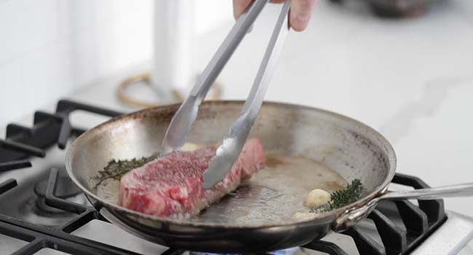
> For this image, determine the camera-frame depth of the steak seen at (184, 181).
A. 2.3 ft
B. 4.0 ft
B
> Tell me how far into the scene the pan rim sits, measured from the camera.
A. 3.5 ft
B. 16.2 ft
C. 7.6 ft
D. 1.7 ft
A
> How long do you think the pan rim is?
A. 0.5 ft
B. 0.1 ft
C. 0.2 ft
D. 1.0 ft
D
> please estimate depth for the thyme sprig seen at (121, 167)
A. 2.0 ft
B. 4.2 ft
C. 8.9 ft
B
